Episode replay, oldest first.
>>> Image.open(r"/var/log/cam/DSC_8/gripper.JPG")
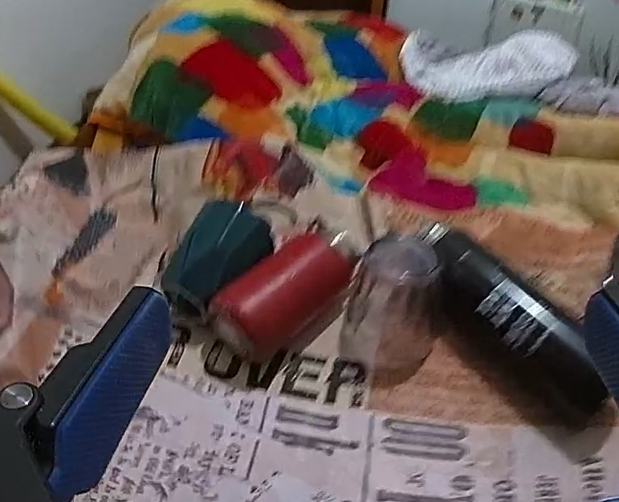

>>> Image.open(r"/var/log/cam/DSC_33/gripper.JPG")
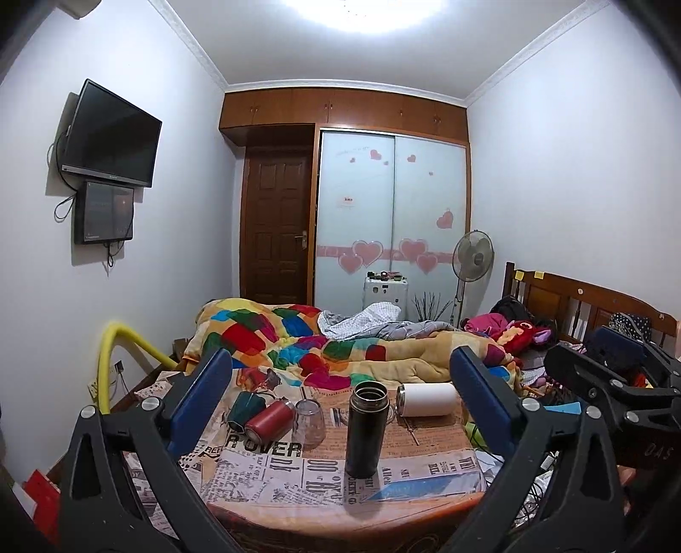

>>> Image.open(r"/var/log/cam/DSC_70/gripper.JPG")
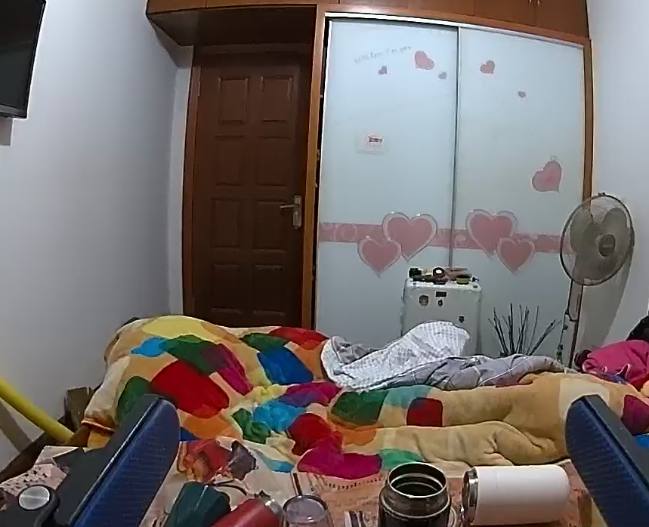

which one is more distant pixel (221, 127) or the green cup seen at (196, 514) pixel (221, 127)
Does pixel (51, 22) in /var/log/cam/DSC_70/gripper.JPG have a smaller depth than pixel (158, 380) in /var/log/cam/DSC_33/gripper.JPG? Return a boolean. False
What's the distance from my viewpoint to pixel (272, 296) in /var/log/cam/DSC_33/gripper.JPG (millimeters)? 3101
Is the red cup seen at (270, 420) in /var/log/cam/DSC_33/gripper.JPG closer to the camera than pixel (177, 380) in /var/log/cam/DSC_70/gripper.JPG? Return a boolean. True
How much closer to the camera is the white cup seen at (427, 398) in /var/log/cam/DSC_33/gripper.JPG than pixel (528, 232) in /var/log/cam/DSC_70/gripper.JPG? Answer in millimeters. 1827
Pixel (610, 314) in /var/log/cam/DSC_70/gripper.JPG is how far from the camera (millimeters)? 2052
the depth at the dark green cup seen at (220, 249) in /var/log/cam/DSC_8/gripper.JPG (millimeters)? 380
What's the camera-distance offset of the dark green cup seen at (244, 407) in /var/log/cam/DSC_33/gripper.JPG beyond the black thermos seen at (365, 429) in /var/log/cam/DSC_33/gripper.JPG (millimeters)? 138
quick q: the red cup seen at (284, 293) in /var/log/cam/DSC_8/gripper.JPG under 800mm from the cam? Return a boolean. True
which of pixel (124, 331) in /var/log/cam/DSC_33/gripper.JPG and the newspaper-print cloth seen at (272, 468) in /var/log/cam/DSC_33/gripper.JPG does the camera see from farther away pixel (124, 331) in /var/log/cam/DSC_33/gripper.JPG
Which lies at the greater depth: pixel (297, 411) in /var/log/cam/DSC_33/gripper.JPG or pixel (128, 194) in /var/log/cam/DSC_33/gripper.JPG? pixel (128, 194) in /var/log/cam/DSC_33/gripper.JPG
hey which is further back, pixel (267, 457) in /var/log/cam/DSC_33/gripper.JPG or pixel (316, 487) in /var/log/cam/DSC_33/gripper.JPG pixel (267, 457) in /var/log/cam/DSC_33/gripper.JPG
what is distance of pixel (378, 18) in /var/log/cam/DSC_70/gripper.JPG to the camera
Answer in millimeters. 2255
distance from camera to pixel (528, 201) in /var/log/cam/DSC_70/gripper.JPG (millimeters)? 2340
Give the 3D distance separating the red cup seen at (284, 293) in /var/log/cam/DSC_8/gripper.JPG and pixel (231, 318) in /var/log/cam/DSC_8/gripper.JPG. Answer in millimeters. 46
